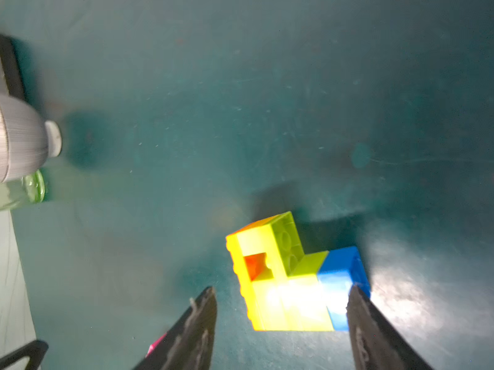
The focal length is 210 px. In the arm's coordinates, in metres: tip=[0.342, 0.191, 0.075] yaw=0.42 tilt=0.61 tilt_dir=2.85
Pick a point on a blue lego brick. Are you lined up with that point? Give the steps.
Blue lego brick: pixel (340, 273)
Spot straight below the gripper: (305, 266)
Gap right in the image ≈ 0.023 m
Gap up in the image ≈ 0.004 m
Image right, in the arm's axes = (cos(yaw), sin(yaw)) = (cos(0.42), sin(0.42)) = (0.913, 0.408)
Image up, in the arm's axes = (-sin(yaw), cos(yaw)) = (-0.408, 0.913)
Move = gap right × image right + gap up × image up = 0.023 × (0.913, 0.408) + 0.004 × (-0.408, 0.913) = (0.019, 0.013) m
New position = tip + move = (0.342, 0.191) + (0.019, 0.013) = (0.361, 0.204) m
Length of the move = √(0.019² + 0.013²) = 0.023 m
Lined up (within 0.02 m)? 0.023 ≥ 0.02, so no
